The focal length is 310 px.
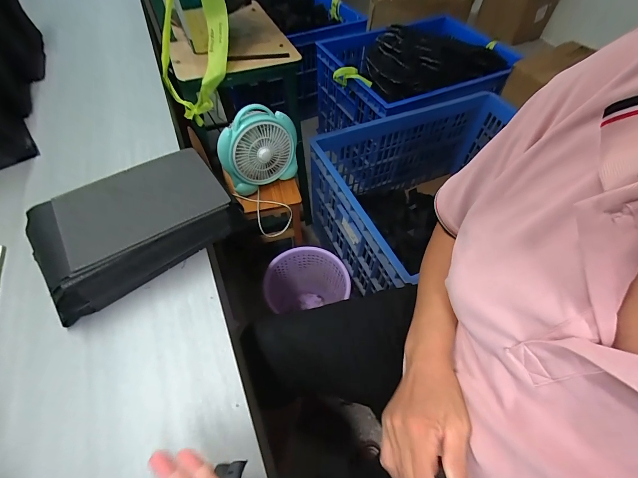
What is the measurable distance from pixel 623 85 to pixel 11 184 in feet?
2.77

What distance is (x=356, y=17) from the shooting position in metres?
1.69

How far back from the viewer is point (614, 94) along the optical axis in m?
0.19

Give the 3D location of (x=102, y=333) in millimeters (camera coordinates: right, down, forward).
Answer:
(-291, 127, 417)

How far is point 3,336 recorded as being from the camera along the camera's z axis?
411 mm

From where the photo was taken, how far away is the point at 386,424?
12.19 inches

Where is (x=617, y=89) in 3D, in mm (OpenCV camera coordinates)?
(182, -91, 188)

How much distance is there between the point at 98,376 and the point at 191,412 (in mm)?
128

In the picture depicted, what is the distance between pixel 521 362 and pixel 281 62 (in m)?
0.84

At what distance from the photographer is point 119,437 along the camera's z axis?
35.3 cm

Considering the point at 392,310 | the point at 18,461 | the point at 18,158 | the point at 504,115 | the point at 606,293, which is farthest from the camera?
the point at 504,115

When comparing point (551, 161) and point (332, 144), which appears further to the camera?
point (332, 144)

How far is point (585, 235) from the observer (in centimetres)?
16.9

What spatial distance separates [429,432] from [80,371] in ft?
1.34

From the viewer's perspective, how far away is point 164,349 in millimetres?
411

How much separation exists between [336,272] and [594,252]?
0.90 metres

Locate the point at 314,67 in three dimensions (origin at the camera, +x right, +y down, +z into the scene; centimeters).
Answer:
(-2.5, -89.3, 161.4)

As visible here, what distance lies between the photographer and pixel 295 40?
4.876 feet

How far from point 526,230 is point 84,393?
498 mm

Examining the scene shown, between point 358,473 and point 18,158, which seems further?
point 358,473

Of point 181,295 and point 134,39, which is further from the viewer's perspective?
point 134,39

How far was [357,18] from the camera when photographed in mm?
1682

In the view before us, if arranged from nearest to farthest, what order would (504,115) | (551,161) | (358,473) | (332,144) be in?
(551,161) < (358,473) < (332,144) < (504,115)
